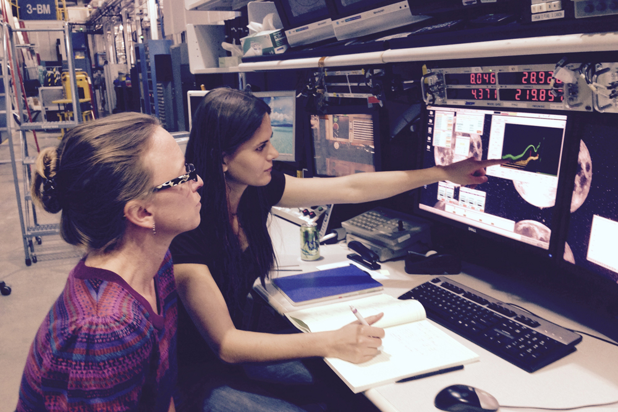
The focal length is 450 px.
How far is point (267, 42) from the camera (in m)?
2.146
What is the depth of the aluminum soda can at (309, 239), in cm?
167.1
